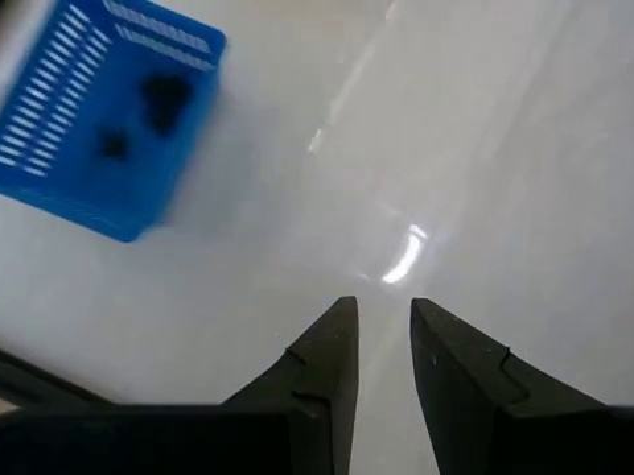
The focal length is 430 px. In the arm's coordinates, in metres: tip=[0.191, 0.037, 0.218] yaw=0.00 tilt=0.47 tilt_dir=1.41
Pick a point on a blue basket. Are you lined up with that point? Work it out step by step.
Blue basket: pixel (86, 151)
Spot straight below the gripper: (337, 300)
Error right in the image ≈ -0.191 m
Error up in the image ≈ 0.112 m
Image right, in the arm's axes = (cos(yaw), sin(yaw)) = (cos(0.00), sin(0.00)) = (1.000, 0.000)
Image up, in the arm's axes = (-sin(yaw), cos(yaw)) = (0.000, 1.000)
Move = error right * image right + error up * image up = -0.191 * (1.000, 0.000) + 0.112 * (0.000, 1.000) = (-0.191, 0.112) m
Target = tip + move = (0.191, 0.037) + (-0.191, 0.112) = (0.000, 0.149) m
Distance to move = sqrt((-0.191)^2 + 0.112^2) = 0.221 m
Lined up (within 0.02 m)? 0.221 >= 0.02, so no
